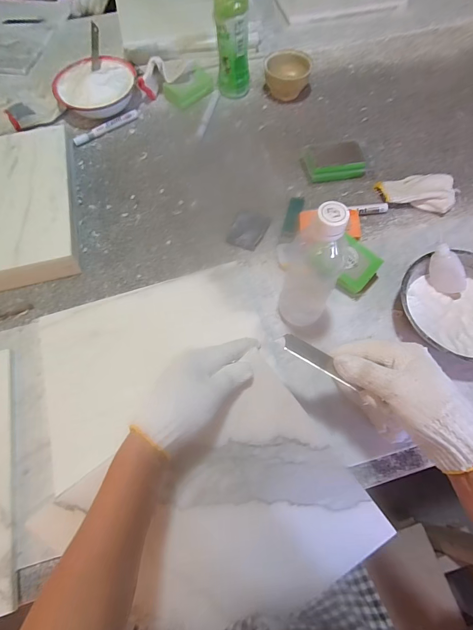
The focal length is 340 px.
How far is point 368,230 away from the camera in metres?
0.56

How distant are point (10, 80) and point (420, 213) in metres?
0.89

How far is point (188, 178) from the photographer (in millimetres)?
640

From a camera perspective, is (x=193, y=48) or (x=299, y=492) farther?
(x=193, y=48)

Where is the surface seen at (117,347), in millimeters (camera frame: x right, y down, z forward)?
(-166, 46, 473)

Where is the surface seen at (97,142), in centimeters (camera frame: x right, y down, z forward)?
(-27.3, -33.8, 66.0)

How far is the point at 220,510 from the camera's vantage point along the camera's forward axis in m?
0.39

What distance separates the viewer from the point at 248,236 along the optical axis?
0.56m

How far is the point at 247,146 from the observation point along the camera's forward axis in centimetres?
65.8

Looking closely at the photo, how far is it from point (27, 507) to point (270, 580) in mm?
304

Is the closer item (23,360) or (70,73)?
(23,360)

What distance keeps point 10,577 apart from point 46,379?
217 mm

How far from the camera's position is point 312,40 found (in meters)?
0.77

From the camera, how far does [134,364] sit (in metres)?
0.47

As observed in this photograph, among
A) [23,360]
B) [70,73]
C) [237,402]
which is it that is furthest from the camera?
[70,73]

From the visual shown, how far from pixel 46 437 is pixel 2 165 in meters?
0.46

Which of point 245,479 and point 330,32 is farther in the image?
point 330,32

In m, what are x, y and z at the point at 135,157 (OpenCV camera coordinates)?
(-0.196, -0.306, 0.655)

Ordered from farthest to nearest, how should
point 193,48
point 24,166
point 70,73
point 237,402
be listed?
1. point 193,48
2. point 70,73
3. point 24,166
4. point 237,402

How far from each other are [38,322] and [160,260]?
20.3cm

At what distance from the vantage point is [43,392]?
1.468ft

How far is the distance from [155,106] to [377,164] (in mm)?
466

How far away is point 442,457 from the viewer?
0.917 feet
